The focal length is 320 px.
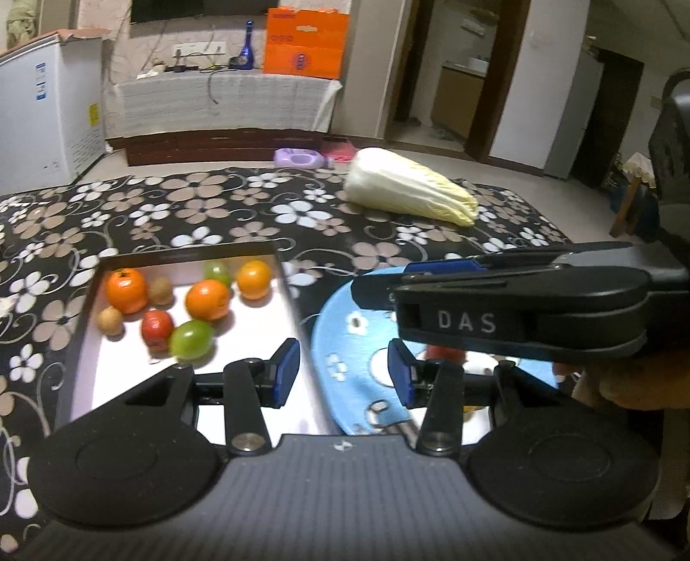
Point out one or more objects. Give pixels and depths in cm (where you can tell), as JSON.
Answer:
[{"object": "red fruit", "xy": [446, 355]}, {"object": "flowered tablecloth", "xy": [216, 207], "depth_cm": 41.3}, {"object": "blue round plate", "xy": [345, 345], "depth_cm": 25.4}, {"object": "napa cabbage", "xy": [410, 188], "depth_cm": 42.9}, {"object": "shallow white box", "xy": [259, 332], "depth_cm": 26.0}]

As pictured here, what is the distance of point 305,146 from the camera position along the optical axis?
1.727m

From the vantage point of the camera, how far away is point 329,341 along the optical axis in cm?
23.9

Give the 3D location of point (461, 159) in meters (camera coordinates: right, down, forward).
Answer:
(1.016, -0.971, 2.556)

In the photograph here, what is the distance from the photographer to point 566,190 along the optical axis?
8.699 feet

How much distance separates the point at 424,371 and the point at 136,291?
24.7 centimetres

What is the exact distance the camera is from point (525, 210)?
0.601 m

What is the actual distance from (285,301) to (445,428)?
0.224 metres

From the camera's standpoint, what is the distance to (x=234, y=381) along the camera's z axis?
88 mm

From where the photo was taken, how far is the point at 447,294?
0.103 m

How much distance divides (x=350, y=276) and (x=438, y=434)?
0.284 m

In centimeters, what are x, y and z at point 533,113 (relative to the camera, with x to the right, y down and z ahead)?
(172.2, -143.5, 230.2)

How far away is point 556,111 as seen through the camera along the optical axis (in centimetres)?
231.9

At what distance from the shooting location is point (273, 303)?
0.949 ft

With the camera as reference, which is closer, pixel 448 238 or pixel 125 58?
pixel 448 238

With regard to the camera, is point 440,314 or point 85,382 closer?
point 440,314

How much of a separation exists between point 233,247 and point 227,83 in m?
1.521

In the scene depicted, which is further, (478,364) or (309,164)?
(309,164)
